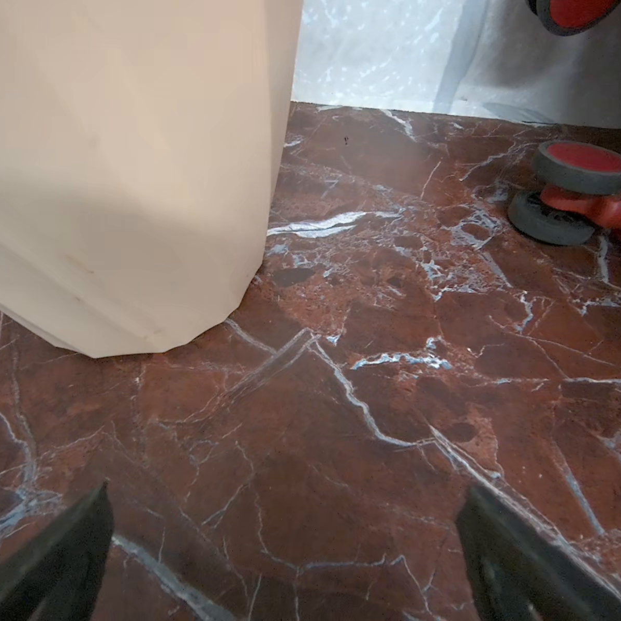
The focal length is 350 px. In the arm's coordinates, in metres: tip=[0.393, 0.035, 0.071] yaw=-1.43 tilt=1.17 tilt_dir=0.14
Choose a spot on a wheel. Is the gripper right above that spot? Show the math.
Wheel: pixel (578, 166)
Going straight down, the gripper lands at: (282, 543)
Gap right in the picture ≈ 0.183 m
Gap up in the picture ≈ 0.181 m
Picture right, in the arm's axes = (cos(yaw), sin(yaw)) = (cos(-1.43), sin(-1.43)) = (0.140, -0.990)
Picture up, in the arm's axes = (-sin(yaw), cos(yaw)) = (0.990, 0.140)
Move = gap right * picture right + gap up * picture up = 0.183 * (0.140, -0.990) + 0.181 * (0.990, 0.140) = (0.205, -0.156) m
Goal = tip + move = (0.393, 0.035) + (0.205, -0.156) = (0.598, -0.121) m
Distance to move = sqrt(0.205^2 + (-0.156)^2) = 0.258 m
Lined up (within 0.02 m)? 0.258 >= 0.02, so no
